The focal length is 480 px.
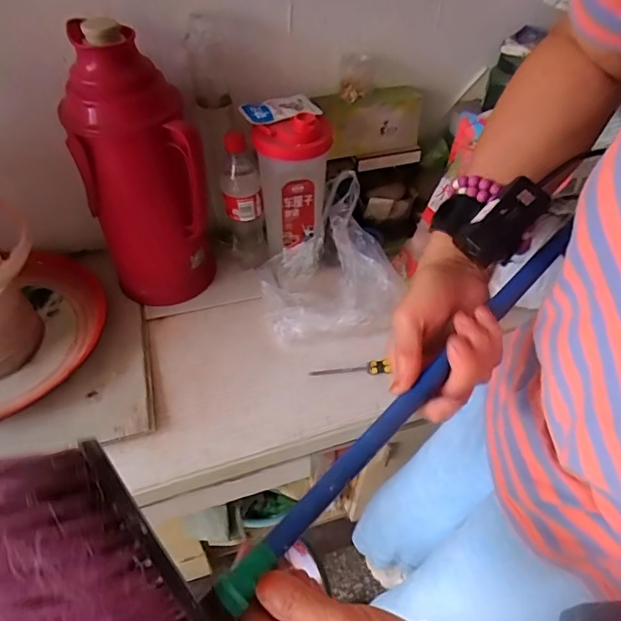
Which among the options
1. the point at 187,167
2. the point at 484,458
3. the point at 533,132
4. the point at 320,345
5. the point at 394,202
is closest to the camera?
the point at 533,132

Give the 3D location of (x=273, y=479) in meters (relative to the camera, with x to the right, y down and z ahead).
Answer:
(-0.056, 0.254, 0.718)

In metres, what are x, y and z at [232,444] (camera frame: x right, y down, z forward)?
(-0.104, 0.178, 0.633)

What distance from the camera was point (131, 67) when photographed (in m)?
0.575

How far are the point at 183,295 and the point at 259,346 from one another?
0.160 metres

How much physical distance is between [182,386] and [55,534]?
1.572 feet

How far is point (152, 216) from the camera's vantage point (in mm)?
679

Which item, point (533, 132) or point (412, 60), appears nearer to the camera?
point (533, 132)

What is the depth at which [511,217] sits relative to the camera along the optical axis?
13.61 inches

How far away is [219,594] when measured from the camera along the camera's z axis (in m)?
0.276

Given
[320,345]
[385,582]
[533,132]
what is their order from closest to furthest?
[533,132] → [320,345] → [385,582]

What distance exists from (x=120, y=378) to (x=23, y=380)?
0.127m

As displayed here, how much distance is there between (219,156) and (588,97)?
0.532 meters

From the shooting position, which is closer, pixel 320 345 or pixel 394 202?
pixel 320 345

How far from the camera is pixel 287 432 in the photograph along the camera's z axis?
0.643 metres

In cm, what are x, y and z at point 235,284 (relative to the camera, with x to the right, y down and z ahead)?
(-12.8, -4.4, 81.8)

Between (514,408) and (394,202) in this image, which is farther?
(394,202)

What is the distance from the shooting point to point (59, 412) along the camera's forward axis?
64.0 centimetres

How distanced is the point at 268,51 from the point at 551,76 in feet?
1.547

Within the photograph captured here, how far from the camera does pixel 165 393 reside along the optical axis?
690 millimetres

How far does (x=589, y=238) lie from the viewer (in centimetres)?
28.3

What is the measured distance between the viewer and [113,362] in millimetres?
705

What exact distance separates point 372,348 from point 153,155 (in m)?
0.420
